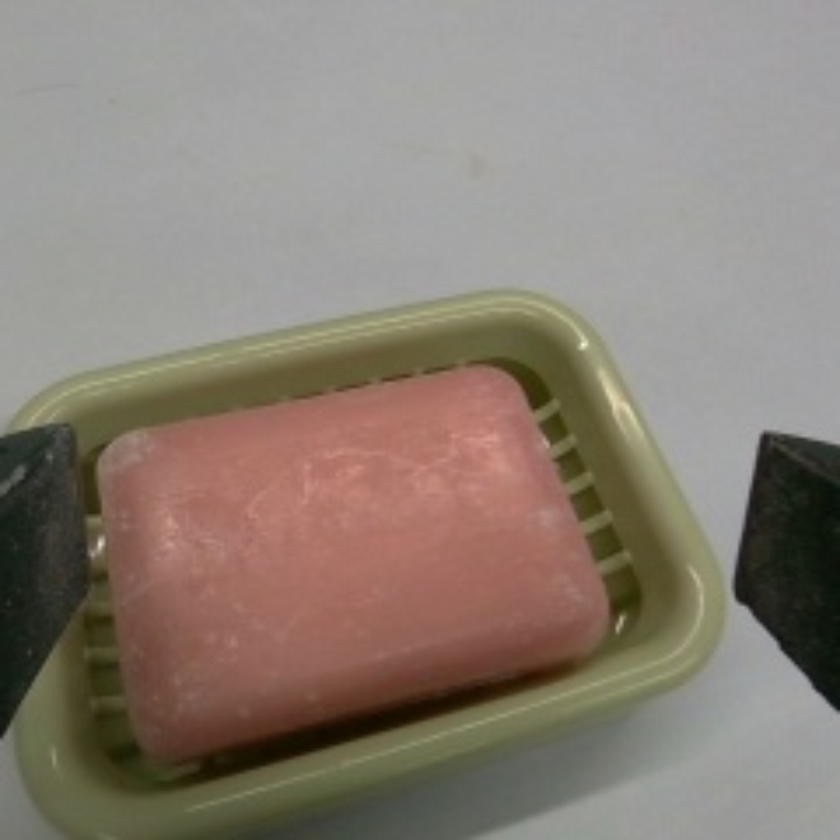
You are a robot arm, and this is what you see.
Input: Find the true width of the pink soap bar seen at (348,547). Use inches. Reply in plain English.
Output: The pink soap bar seen at (348,547) measures 2.0 in across.
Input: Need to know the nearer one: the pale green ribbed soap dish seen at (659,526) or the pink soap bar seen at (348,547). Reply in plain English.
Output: Of the pale green ribbed soap dish seen at (659,526) and the pink soap bar seen at (348,547), the shallower in depth is the pink soap bar.
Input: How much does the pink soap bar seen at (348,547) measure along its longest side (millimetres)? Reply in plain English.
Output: The physical length of the pink soap bar seen at (348,547) comes to roughly 74 mm.
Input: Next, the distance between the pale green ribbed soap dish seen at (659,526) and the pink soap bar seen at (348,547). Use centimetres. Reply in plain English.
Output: Measured point to point, the pale green ribbed soap dish seen at (659,526) and the pink soap bar seen at (348,547) are 6.2 cm apart.
